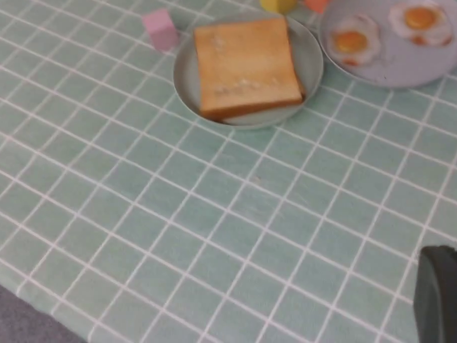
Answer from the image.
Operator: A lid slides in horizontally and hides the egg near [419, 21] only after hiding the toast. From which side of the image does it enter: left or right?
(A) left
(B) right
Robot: A
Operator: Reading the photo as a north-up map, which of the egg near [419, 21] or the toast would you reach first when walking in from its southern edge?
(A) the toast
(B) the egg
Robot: A
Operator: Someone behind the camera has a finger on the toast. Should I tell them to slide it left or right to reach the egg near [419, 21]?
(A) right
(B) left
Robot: A
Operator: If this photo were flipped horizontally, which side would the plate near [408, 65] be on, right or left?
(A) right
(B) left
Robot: B
